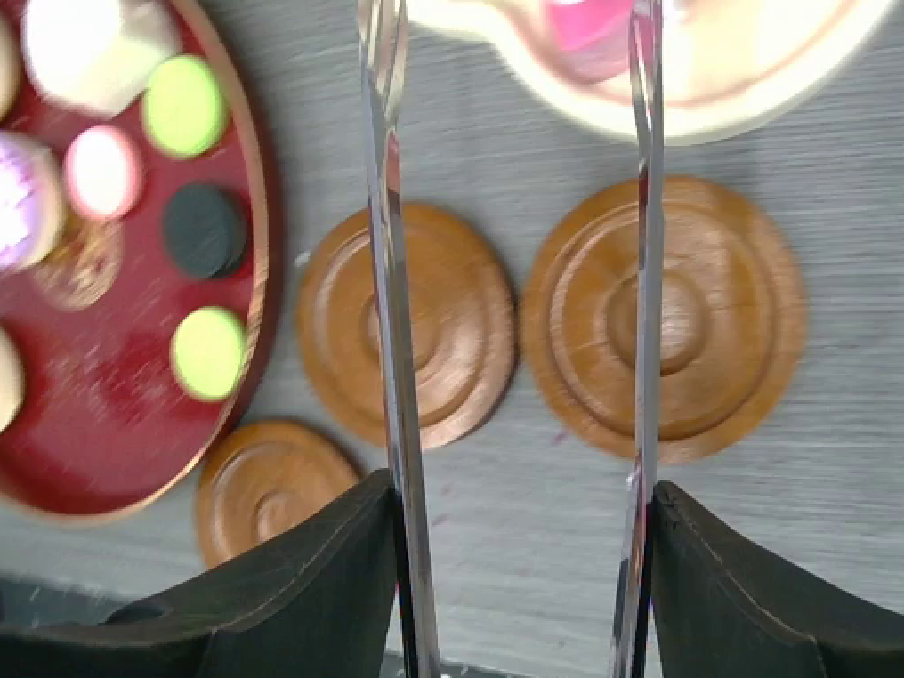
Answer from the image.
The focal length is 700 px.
- If the camera pans left, will the gold emblem drift toward the middle of the frame?
- Yes.
- If you push the gold emblem toward the centre of the photo, on which side of it are you, right or left?
- Left.
- To keep a napkin apart from the red tray @ <107, 433>, which side of the photo, right or left, should it be placed on?
- Right.
